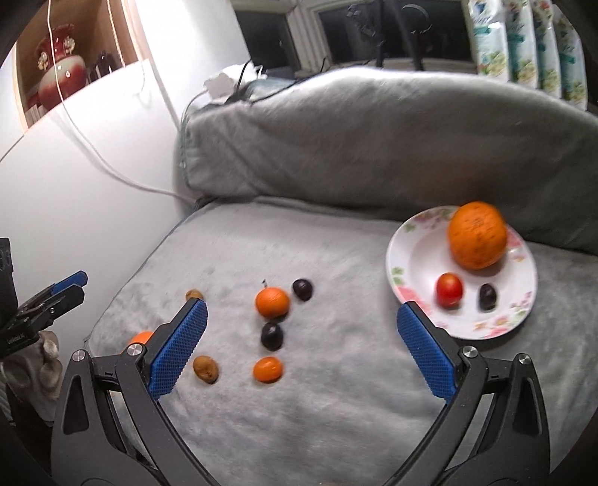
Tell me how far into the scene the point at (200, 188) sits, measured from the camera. 44.1cm
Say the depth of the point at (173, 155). 43.9cm
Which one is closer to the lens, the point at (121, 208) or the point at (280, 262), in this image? the point at (280, 262)
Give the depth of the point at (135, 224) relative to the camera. 39.0cm
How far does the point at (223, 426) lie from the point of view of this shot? 15.3cm
